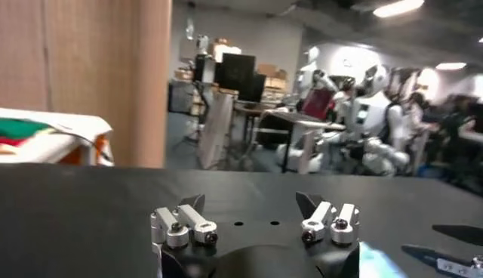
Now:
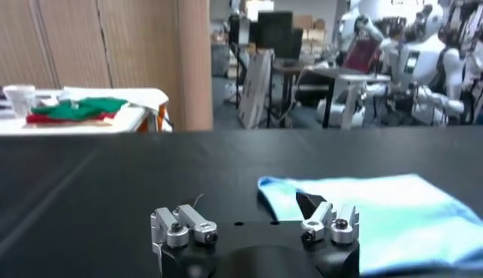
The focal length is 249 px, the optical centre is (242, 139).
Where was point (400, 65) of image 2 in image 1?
[352, 116]
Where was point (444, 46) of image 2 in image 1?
[388, 102]
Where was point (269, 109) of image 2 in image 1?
[228, 149]
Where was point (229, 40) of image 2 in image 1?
[194, 78]
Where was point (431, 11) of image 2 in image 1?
[376, 72]
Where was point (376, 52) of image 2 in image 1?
[330, 102]
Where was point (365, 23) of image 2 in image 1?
[321, 75]
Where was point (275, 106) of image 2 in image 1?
[235, 146]
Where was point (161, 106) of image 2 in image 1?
[99, 136]
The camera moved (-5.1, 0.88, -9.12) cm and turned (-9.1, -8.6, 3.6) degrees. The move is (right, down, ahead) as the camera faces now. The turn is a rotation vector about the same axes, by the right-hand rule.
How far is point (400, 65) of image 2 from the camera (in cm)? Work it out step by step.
Same point in image 1: (352, 116)
Lens distortion: small
With the camera's turn undone = (352, 116) rotated by (9.1, 8.6, -3.6) degrees = (402, 62)
Parallax in y = 62 - 65 = -3 px, too small to triangulate
Depth ≈ 192.1 cm
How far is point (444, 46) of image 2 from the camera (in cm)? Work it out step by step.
Same point in image 1: (388, 102)
Lens distortion: small
With the camera's turn undone = (388, 102) rotated by (9.1, 8.6, -3.6) degrees = (447, 41)
Parallax in y = 41 - 46 = -5 px, too small to triangulate
Depth ≈ 170.8 cm
